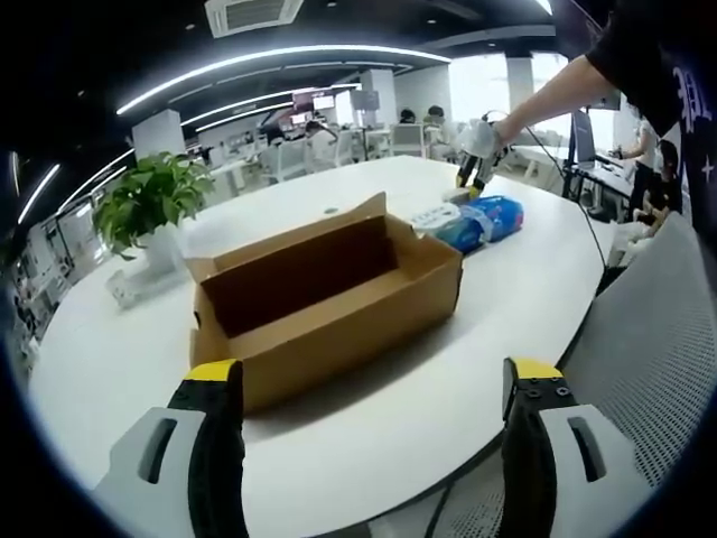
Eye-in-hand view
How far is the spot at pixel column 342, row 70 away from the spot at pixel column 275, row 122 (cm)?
Around 236.2 cm
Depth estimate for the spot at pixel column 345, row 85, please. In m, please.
Around 5.521 m
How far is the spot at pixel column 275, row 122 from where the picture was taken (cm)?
Around 541.6 cm
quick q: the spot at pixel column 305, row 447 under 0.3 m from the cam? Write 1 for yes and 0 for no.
1
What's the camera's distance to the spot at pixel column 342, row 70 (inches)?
Around 191.7 in
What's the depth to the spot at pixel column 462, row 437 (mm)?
Around 159 mm
